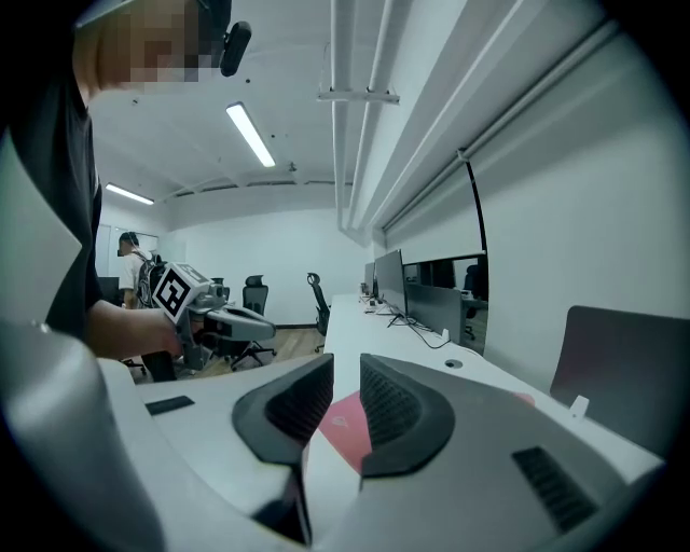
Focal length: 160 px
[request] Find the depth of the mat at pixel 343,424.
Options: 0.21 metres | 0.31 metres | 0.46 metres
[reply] 0.31 metres
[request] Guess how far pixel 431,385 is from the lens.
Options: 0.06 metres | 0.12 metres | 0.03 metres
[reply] 0.06 metres
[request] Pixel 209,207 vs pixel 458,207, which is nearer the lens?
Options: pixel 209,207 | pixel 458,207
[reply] pixel 458,207
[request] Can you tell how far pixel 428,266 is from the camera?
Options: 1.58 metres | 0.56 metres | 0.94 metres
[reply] 1.58 metres
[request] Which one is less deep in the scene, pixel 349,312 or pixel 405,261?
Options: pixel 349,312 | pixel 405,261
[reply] pixel 349,312
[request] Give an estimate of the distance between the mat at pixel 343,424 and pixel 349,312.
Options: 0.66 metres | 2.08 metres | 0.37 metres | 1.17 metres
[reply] 1.17 metres
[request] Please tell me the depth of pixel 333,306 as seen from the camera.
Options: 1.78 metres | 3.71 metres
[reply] 1.78 metres
